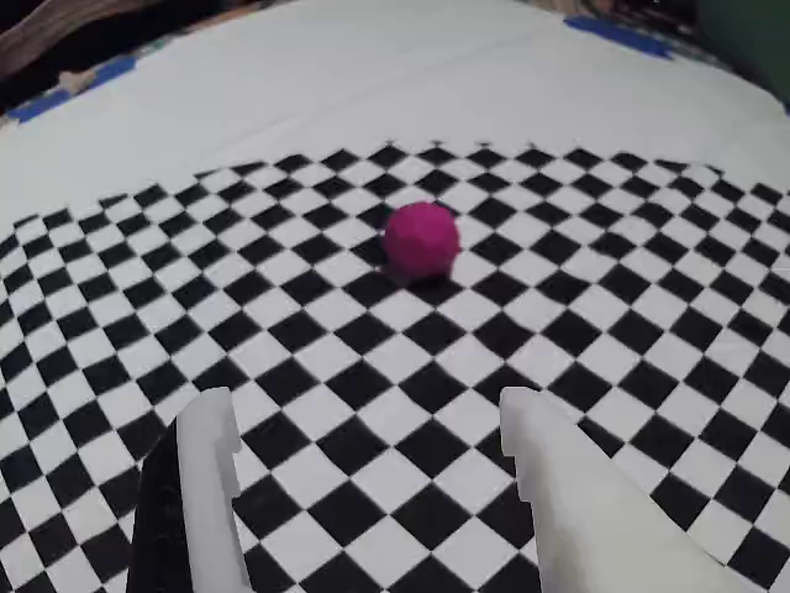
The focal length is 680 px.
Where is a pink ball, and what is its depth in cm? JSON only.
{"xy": [421, 234], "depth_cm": 28.5}
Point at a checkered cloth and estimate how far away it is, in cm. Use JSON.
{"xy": [619, 284], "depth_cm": 29.9}
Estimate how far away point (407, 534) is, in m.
0.21
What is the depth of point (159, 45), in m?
0.57
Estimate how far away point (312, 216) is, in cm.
34.3
